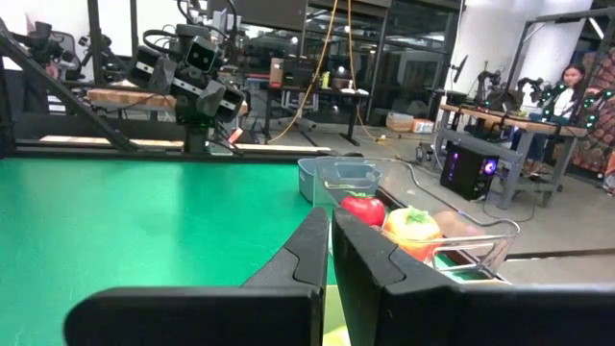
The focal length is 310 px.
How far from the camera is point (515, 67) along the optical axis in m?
4.455

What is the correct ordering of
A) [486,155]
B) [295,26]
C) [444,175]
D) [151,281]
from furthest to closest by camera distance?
[295,26] → [444,175] → [486,155] → [151,281]

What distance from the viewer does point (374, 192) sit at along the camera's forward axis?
598 millimetres

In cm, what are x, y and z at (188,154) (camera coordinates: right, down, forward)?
(-26.6, -3.9, 71.2)

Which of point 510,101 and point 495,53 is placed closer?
point 510,101

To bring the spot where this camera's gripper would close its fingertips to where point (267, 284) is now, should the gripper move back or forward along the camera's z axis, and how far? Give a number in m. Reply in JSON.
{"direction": "back", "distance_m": 0.051}

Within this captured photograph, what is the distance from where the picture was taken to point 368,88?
183.52 inches

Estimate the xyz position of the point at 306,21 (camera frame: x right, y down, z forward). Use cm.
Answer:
(0.8, -182.6, 379.9)

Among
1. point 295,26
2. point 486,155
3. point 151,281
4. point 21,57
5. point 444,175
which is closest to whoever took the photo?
point 151,281

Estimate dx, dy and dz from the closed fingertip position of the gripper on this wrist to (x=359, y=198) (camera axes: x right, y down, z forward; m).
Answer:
(0.068, 0.020, 0.342)

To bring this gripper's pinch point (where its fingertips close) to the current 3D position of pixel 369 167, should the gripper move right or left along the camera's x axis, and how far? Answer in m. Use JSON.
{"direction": "right", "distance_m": 0.118}

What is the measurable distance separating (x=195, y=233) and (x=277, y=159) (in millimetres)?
365

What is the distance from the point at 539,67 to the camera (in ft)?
13.998

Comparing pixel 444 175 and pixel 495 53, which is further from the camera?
pixel 495 53

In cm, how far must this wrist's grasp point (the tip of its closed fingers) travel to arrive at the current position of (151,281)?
30.7

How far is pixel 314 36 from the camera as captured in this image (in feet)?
13.100

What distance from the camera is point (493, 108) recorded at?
327.3 centimetres

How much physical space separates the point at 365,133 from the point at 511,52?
2.403m

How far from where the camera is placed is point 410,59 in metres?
4.884

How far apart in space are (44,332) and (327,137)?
159.35 inches

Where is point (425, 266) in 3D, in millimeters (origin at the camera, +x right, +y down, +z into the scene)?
(26, 20, 66)

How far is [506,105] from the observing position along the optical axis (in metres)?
3.239

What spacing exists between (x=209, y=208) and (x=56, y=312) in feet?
0.827

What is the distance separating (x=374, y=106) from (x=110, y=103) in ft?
13.979

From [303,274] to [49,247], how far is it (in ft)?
1.450

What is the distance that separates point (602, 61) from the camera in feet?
11.159

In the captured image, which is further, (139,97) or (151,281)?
(139,97)
